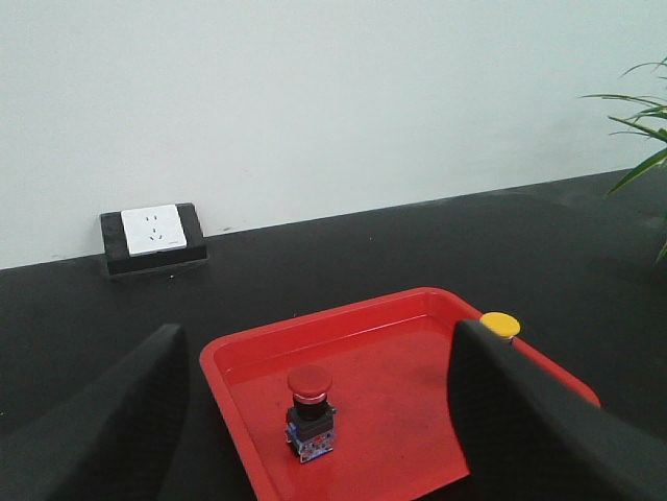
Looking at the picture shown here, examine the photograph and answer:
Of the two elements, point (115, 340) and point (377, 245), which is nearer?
point (115, 340)

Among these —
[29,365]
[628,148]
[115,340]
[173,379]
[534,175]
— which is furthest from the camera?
[628,148]

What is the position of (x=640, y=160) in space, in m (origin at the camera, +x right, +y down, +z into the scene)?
(0.844, -0.181, 1.380)

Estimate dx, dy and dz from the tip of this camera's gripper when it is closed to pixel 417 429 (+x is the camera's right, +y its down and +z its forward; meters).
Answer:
(0.089, 0.160, 0.368)

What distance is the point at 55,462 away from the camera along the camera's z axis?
6.6 centimetres

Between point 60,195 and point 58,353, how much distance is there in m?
0.29

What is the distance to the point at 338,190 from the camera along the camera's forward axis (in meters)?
1.01

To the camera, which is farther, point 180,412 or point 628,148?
point 628,148

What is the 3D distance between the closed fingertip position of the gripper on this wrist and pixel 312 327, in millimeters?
494

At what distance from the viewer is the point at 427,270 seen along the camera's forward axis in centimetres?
80.5

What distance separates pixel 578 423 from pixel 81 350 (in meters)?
0.63

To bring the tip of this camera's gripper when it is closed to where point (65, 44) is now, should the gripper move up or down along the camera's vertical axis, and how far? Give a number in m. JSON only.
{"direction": "up", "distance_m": 0.288}

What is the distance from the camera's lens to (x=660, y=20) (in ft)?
3.97

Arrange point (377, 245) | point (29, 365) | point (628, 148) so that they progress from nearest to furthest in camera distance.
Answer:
point (29, 365) → point (377, 245) → point (628, 148)

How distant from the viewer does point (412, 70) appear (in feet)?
3.21

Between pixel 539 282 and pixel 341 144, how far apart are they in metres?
0.42

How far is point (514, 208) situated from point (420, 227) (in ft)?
0.79

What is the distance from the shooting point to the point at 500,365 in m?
0.10

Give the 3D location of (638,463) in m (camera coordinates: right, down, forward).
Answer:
(0.040, 0.030, 0.065)

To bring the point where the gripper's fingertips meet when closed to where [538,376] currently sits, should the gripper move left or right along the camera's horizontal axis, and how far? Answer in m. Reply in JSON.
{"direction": "right", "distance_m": 0.038}

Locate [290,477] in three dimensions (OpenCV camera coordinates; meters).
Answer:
(-0.027, 0.209, 0.434)

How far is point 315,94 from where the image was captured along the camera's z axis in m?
0.91

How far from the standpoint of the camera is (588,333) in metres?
0.65

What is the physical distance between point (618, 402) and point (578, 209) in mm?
629

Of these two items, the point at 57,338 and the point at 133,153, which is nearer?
the point at 57,338

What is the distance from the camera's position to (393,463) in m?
0.45

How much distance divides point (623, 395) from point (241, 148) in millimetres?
654
